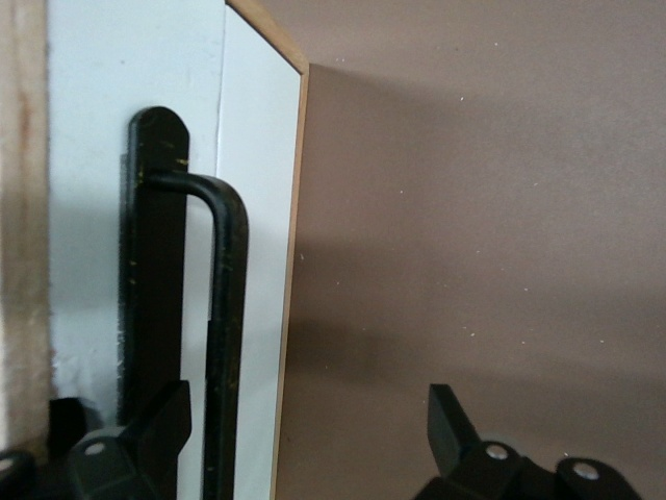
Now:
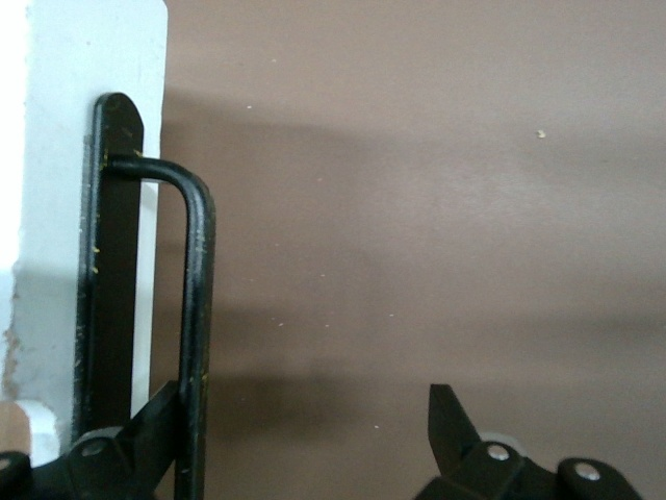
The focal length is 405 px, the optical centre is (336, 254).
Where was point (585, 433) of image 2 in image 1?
out of view
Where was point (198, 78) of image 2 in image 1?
[407, 66]
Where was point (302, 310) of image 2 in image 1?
[497, 324]
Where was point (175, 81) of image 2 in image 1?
[382, 69]
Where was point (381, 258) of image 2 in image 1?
[598, 278]
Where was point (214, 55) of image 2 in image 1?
[428, 40]
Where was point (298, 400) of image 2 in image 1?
[481, 412]
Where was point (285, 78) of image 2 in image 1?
[508, 66]
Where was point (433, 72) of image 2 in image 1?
out of view
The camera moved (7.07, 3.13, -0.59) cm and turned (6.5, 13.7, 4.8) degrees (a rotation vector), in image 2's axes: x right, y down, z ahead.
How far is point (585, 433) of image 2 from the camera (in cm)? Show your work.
Same point in image 1: out of view, so can't triangulate
Depth by eye ≈ 28.6 cm
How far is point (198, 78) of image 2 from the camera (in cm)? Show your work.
Same point in image 1: (407, 66)
Lens distortion: small
With the camera's turn undone = (407, 66) rotated by (-6.5, -13.7, -4.8) degrees = (295, 120)
Disparity in x = 295 − 198 = 97 px
Pixels from centre = 295 − 336 = -41 px
Depth = (focal length × move right − pixels from centre × move ahead) / disparity = (405 × 7.07 − (-41) × (-0.59)) / 97 = (2863.35 − 24.19) / 97 = 2839.16 / 97 = 29.3 cm
